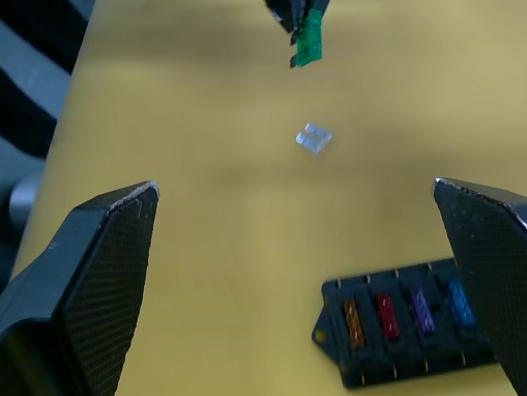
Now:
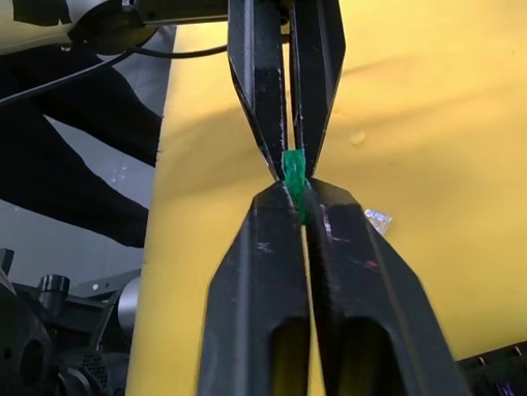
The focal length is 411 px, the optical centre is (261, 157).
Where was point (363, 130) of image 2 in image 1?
hidden
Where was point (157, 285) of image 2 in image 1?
[65, 167]
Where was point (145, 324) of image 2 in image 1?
[44, 206]
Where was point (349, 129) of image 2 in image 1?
hidden
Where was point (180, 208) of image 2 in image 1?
[104, 92]
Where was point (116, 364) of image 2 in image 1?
out of view
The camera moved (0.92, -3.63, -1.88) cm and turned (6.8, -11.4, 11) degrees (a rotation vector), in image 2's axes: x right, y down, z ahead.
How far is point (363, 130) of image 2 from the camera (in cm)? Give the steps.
Same point in image 1: hidden, so can't triangulate
Depth ≈ 30.6 cm
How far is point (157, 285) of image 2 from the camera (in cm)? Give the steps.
Same point in image 1: (65, 167)
Lens distortion: small
With the camera's turn undone = (65, 167) rotated by (-6.8, 11.4, -11) degrees = (165, 241)
Disparity in y = 241 - 285 = -44 px
Pixels from centre = 241 - 157 = 84 px
Depth = (focal length * move down - pixels from centre * move ahead) / disparity = (411 * (-3.63) - 84 * (-1.88)) / (-44) = (-1491.93 - (-157.92)) / (-44) = -1334.01 / (-44) = 30.3 cm
